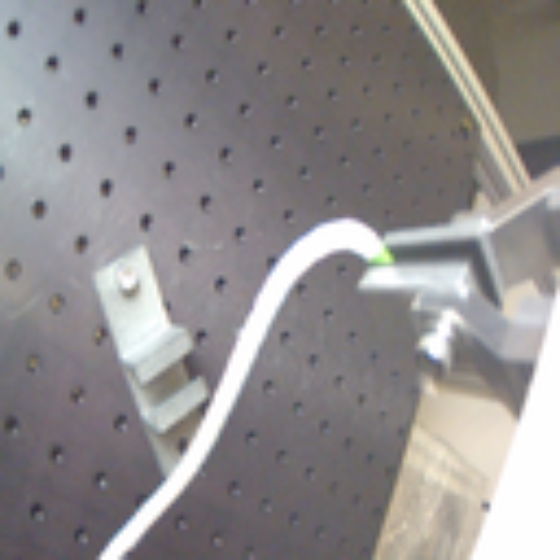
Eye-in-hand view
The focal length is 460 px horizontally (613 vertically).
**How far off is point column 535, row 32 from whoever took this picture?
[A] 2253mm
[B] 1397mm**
[B] 1397mm

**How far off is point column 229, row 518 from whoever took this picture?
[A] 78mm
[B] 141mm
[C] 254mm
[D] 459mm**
[C] 254mm

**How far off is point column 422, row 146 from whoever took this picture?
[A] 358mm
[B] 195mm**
[A] 358mm

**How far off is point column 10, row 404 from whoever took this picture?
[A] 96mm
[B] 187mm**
[B] 187mm

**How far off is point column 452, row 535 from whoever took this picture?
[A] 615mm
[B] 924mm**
[A] 615mm

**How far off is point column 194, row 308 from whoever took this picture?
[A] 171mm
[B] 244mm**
[B] 244mm

